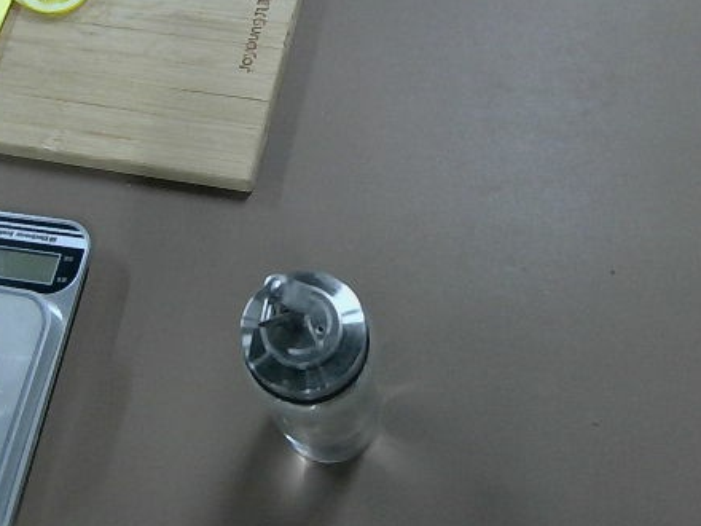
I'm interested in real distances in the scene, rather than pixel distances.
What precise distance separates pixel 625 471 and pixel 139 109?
0.377 metres

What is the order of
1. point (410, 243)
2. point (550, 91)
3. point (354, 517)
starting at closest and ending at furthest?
1. point (354, 517)
2. point (410, 243)
3. point (550, 91)

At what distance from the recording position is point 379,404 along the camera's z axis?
0.437m

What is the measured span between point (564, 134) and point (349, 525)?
11.13 inches

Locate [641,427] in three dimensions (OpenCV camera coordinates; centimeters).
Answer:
(16.4, 9.3, 43.1)

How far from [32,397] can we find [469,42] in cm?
37.0

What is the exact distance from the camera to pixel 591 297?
457 millimetres

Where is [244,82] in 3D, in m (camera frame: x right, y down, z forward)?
(-0.073, -0.125, 0.500)

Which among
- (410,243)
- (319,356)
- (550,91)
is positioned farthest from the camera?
(550,91)

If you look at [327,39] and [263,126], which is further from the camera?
[327,39]

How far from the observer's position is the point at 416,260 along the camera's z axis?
1.535ft

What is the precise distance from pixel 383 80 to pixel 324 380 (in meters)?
0.289

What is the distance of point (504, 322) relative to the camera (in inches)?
17.83

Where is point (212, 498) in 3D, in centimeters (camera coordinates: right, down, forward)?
(-7.8, 13.3, 42.2)

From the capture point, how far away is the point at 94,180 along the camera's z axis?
0.495 metres

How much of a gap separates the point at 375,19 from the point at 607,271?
24.1 centimetres

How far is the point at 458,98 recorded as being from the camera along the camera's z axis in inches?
19.99

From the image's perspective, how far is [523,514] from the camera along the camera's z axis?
0.416 metres

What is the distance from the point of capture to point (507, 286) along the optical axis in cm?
46.1

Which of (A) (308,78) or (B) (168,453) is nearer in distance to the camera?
(B) (168,453)

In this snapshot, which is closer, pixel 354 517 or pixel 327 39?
pixel 354 517

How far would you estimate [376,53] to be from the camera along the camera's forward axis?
52.3 cm

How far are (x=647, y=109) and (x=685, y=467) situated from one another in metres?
0.230
